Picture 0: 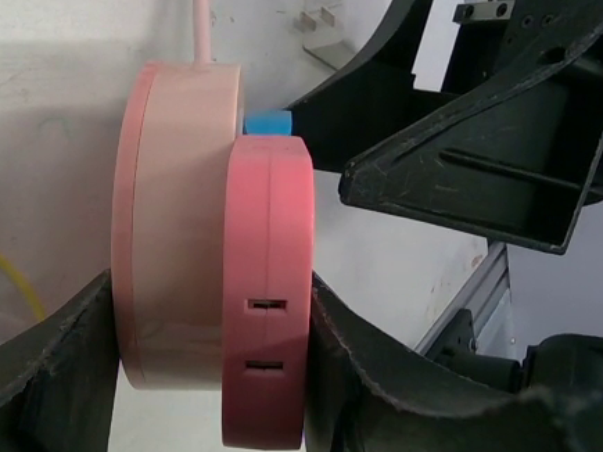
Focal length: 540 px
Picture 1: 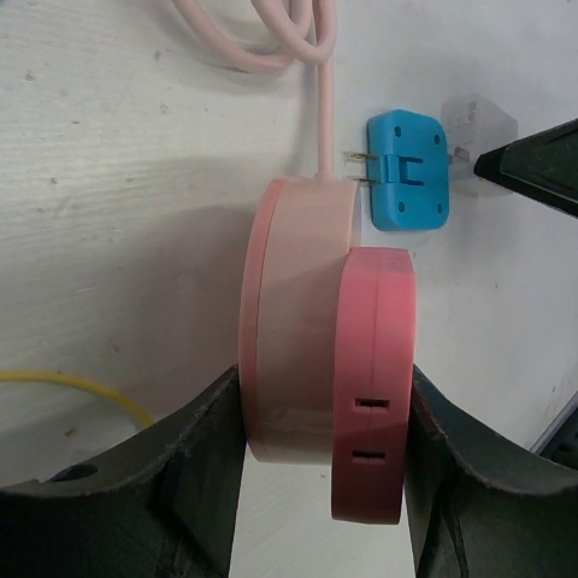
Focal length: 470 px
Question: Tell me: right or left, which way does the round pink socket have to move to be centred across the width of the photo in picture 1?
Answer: left

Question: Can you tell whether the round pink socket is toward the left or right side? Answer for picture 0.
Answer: left

